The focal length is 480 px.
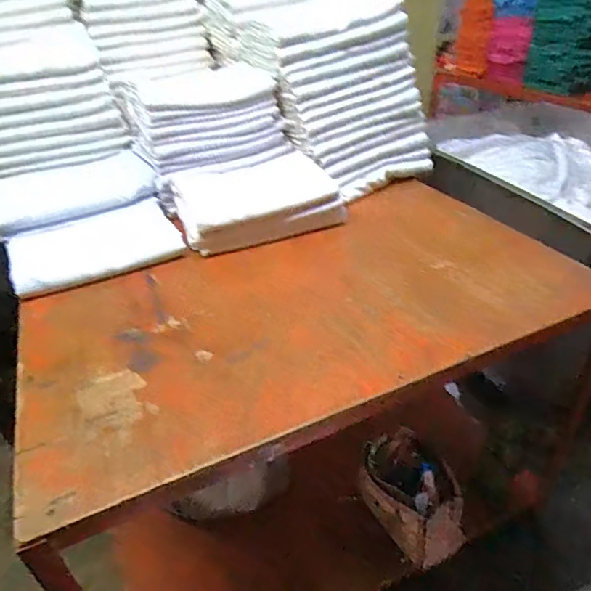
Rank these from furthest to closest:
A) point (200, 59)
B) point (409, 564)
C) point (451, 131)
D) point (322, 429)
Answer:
point (451, 131) > point (200, 59) > point (409, 564) > point (322, 429)

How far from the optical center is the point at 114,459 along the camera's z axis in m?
0.681

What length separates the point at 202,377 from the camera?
814 millimetres

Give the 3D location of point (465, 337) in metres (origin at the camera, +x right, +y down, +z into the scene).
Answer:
(0.308, 0.075, 0.860)

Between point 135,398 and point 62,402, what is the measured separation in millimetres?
108

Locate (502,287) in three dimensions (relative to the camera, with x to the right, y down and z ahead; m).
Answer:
(0.423, -0.016, 0.970)

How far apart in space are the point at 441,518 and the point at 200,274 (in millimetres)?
784

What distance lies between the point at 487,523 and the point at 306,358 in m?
0.821

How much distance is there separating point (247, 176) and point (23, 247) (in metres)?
0.569

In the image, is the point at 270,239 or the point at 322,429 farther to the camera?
the point at 270,239

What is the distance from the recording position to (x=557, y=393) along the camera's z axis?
126.3 cm

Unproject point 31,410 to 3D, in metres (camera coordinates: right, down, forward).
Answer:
(-0.410, 0.179, 0.738)

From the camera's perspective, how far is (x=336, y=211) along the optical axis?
1214mm

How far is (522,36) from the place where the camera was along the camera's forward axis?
203.6 cm

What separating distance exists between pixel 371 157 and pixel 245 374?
801 millimetres

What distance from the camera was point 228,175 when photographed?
4.135 feet

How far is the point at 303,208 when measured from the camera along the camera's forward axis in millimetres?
1185

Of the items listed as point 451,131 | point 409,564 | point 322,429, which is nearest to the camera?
point 322,429

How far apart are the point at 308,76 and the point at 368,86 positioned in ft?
0.578

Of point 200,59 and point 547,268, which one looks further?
point 200,59

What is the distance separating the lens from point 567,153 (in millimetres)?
1681

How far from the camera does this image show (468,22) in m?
2.247

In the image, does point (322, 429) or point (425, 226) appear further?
point (425, 226)
